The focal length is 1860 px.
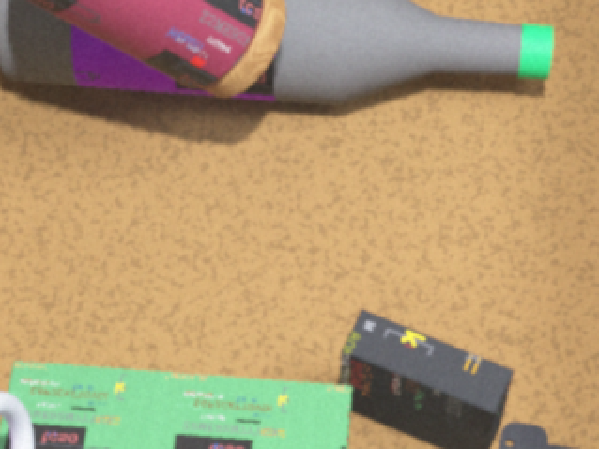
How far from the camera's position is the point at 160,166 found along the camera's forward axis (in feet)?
3.44

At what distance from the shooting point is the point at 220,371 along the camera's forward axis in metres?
0.98

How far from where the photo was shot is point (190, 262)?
1.02 m

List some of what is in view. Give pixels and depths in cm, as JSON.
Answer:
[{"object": "box", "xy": [425, 386], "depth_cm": 90.6}]

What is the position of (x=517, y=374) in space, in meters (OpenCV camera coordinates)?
(0.116, 0.080, 0.984)

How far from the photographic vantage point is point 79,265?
101.7 cm

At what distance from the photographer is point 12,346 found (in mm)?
993

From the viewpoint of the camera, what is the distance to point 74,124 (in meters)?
1.06

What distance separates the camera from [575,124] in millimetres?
1061

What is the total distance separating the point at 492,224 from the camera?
3.375ft
